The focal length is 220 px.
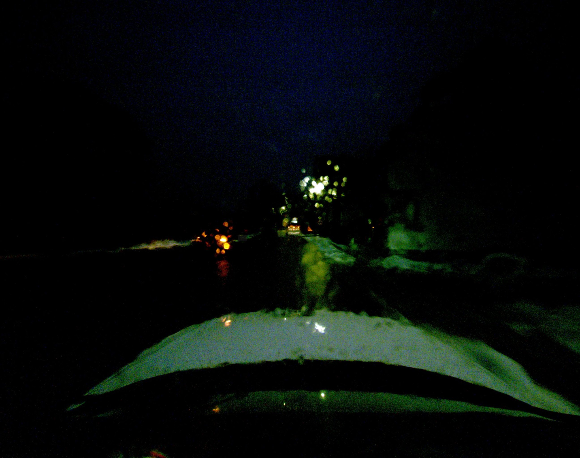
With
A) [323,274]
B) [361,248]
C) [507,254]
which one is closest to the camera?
[323,274]

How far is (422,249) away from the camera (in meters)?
9.94

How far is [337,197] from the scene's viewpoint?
33.5m

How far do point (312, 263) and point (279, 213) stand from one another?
29938 millimetres

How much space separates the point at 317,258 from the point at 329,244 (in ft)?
20.9

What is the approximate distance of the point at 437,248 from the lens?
9891 mm

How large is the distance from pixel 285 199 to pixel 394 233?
29.3 m

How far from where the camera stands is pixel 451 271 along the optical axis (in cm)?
792

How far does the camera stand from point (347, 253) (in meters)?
11.8

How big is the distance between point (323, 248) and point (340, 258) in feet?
16.4

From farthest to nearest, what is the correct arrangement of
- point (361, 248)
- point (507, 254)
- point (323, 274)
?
point (361, 248) → point (507, 254) → point (323, 274)

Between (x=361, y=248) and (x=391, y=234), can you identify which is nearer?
(x=391, y=234)

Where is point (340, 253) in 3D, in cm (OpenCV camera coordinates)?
(247, 133, 1153)

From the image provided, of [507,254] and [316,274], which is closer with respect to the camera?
[316,274]

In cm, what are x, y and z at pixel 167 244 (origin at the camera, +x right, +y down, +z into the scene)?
(-1318, 175, 2254)

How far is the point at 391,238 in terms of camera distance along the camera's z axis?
397 inches

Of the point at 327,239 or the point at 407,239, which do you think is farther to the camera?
the point at 327,239

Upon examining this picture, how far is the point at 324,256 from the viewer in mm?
11549

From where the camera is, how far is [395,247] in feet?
33.1

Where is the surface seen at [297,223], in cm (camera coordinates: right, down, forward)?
(58, -81, 3877)

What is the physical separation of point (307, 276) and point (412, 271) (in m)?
3.76

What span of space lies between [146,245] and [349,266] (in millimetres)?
22500

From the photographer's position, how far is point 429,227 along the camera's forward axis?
393 inches
